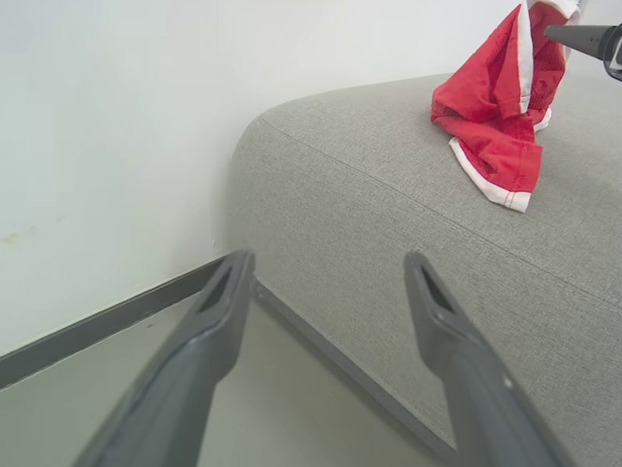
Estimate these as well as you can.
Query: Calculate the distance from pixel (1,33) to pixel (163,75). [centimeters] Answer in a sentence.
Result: The vector from pixel (1,33) to pixel (163,75) has a length of 16.2 cm.
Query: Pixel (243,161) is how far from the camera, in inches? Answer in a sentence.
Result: Pixel (243,161) has a depth from the camera of 20.0 in.
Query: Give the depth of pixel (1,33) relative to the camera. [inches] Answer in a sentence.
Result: Measured from the camera, pixel (1,33) is 13.7 in away.
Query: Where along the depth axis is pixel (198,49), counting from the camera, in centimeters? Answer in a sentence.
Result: The depth of pixel (198,49) is 48.8 cm.
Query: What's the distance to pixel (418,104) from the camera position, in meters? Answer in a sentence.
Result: From where the picture was taken, pixel (418,104) is about 0.512 m away.
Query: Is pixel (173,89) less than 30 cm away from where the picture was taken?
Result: no
